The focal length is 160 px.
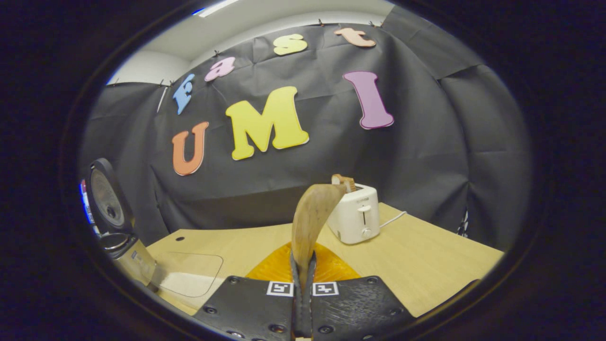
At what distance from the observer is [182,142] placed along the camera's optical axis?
2.296ft

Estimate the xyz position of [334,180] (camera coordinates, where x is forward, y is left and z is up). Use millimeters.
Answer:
(543, -117, 18)

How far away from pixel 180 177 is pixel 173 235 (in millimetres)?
396

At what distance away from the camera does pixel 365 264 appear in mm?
295

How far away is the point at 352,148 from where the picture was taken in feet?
1.848

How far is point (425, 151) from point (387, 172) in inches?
8.91

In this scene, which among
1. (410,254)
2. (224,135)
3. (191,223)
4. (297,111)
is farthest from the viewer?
(191,223)

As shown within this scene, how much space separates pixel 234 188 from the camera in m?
0.662

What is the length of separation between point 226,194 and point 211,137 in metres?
0.342

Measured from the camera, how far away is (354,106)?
0.516 meters

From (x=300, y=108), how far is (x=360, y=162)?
0.344 m

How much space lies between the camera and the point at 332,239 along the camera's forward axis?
1.508ft

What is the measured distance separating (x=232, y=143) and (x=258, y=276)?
2.286 ft

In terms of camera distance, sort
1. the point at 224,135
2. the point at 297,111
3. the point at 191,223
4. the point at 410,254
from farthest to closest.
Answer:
the point at 191,223
the point at 224,135
the point at 297,111
the point at 410,254

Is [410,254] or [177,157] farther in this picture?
[177,157]

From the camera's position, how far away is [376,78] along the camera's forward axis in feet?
1.530

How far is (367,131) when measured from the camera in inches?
21.11

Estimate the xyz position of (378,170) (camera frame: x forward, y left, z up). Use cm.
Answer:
(57.9, -31.7, 6.9)

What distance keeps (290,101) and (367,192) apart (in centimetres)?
50.5

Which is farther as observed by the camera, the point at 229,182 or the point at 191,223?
the point at 191,223

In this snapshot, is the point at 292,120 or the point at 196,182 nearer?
the point at 292,120

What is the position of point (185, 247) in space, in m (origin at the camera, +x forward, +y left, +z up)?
(0.477, 0.500, -0.309)

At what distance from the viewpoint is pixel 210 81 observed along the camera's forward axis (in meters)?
0.645
